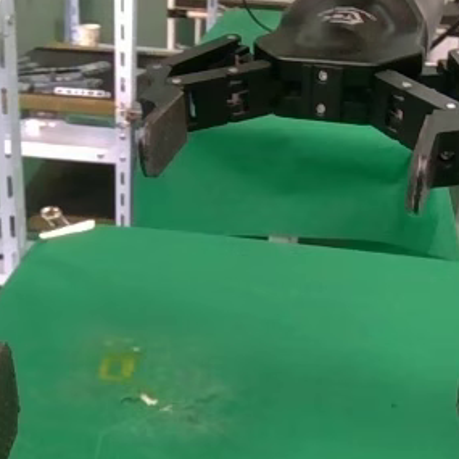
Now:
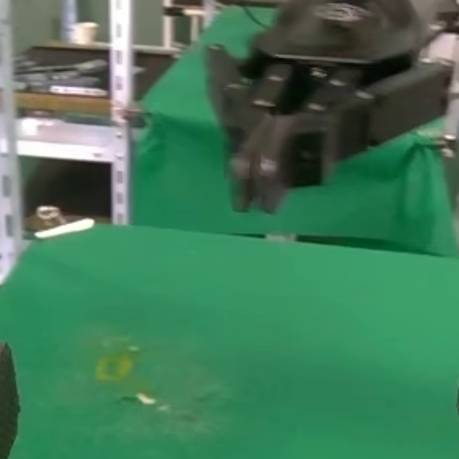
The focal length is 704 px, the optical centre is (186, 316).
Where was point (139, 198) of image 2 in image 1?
[141, 200]
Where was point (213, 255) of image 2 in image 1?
[216, 256]
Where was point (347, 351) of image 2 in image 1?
[349, 354]
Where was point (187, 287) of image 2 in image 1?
[190, 288]
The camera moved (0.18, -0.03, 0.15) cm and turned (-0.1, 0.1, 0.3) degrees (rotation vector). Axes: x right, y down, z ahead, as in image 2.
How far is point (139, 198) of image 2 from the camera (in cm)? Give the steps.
Same point in image 1: (141, 200)
Lens distortion: small
Corrected for the turn = (141, 200) rotated by (0.1, -0.1, -0.3) degrees = (139, 199)
Disparity in y = 199 − 198 = 1 px, too small to triangulate
Depth ≈ 143.5 cm
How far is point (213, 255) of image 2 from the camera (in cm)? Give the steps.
Same point in image 1: (216, 256)
Lens distortion: small
Corrected for the turn = (216, 256) rotated by (0.1, -0.1, -0.3) degrees = (214, 255)
Disparity in x = 214 − 213 = 1 px, too small to triangulate
Depth ≈ 82.9 cm
